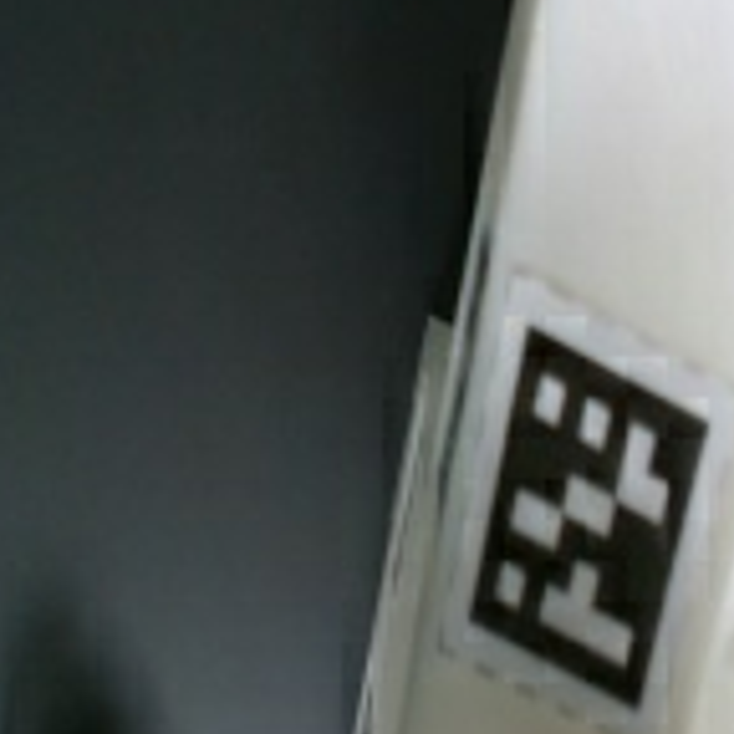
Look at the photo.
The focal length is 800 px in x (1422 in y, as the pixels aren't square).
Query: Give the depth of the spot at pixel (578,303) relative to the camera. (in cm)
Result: 7.9 centimetres.
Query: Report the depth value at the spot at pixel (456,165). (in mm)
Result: 178 millimetres.
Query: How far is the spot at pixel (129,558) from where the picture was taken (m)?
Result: 0.201 metres.
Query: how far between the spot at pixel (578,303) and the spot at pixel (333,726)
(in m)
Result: 0.139 metres.
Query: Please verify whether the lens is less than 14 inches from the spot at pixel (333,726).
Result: Yes.
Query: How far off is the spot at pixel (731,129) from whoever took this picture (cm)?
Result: 7.5 centimetres.
